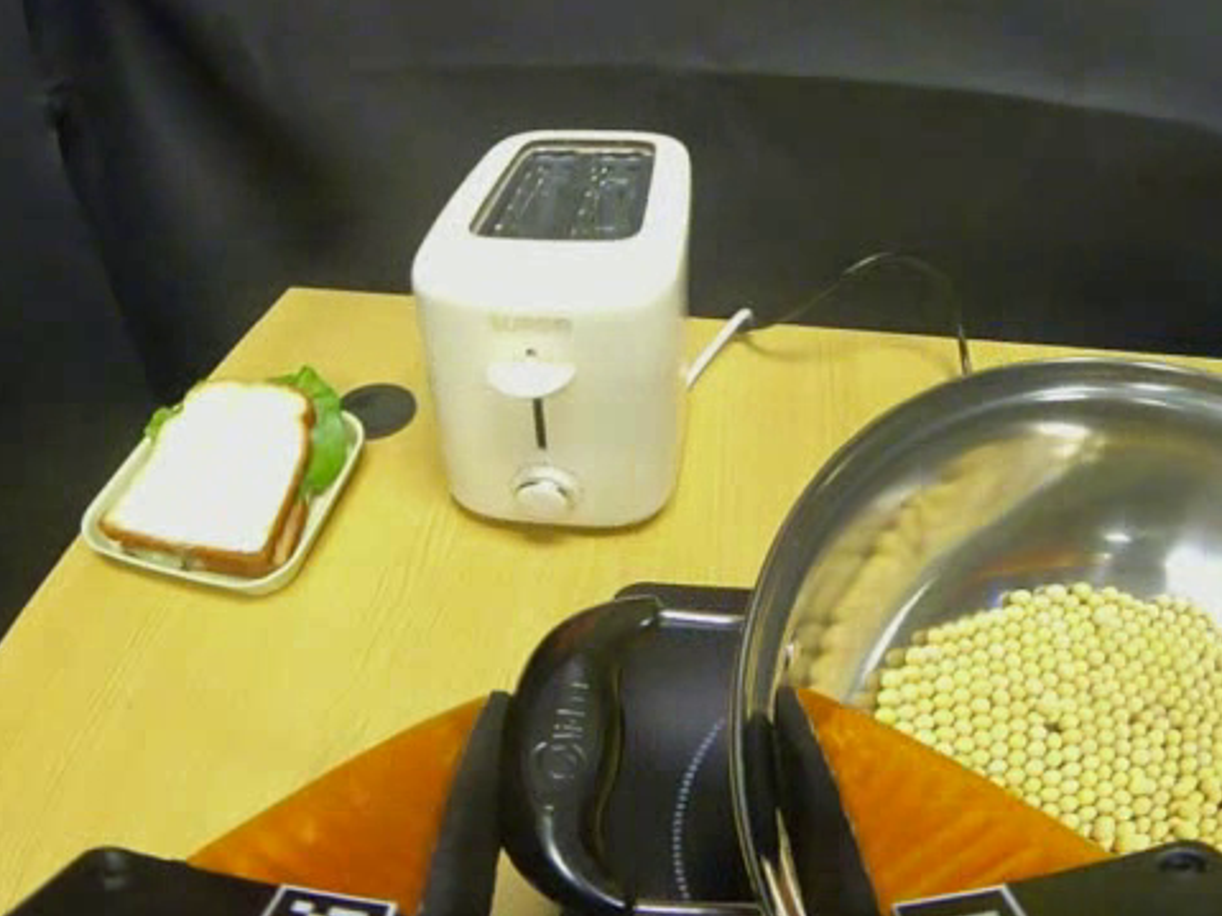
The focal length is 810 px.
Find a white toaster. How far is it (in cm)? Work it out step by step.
Position in the image: (557, 243)
Edges: (423, 325), (683, 331)
Span in pixels = √((683 − 423)² + (331 − 325)²) = 260 px
Physical span ≈ 10.9 cm
Depth = focal length × physical span / span in pixels = 810 × 10.9 / 260 = 34.0 cm
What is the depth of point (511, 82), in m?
0.554
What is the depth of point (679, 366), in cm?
36.5
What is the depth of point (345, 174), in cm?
58.9
